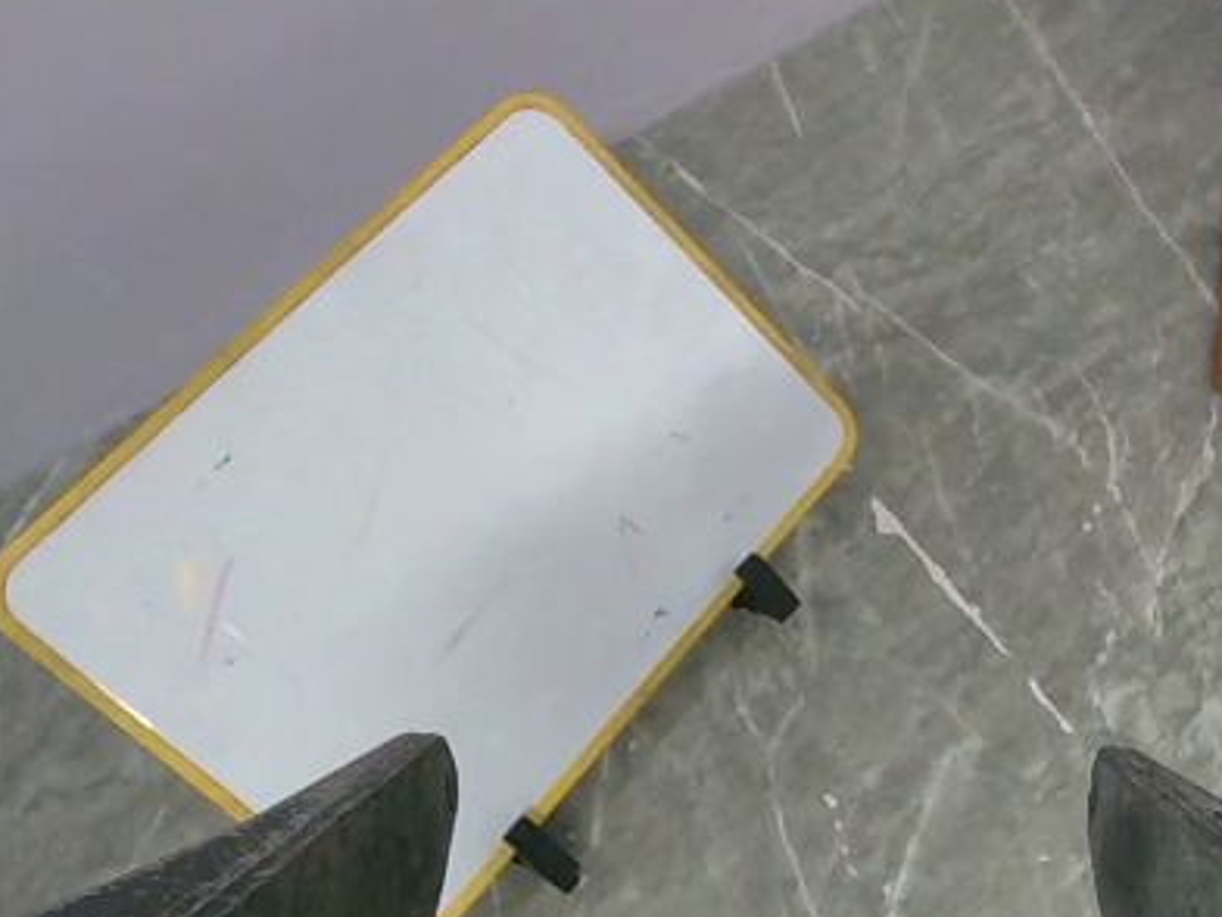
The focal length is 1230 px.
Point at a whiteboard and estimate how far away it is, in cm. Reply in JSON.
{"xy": [475, 488], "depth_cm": 49.1}
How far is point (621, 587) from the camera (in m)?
0.51
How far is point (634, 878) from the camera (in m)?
0.51
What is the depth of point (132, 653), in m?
0.44
